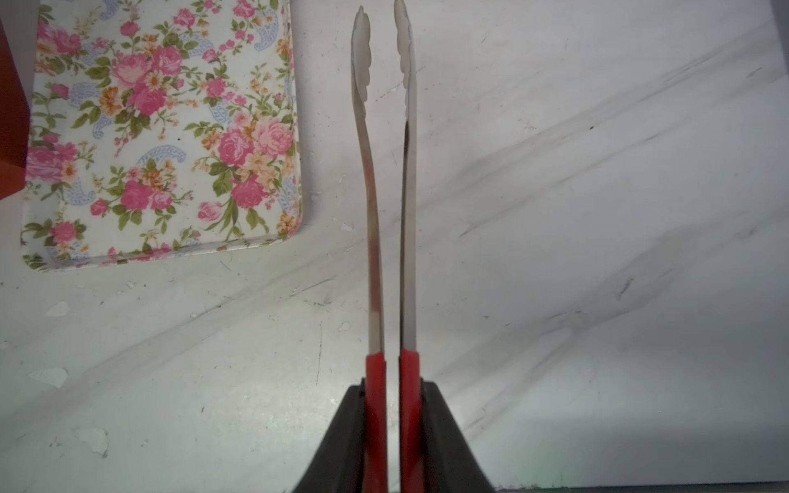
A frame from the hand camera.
Operator: Looking at the gripper, is the floral tray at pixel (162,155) off to its left or its right?
Robot: Left
Operator: How far is the floral tray in front of your fingers, counting only the gripper's forward direction (cm)? No need to be exact.
Robot: 18 cm
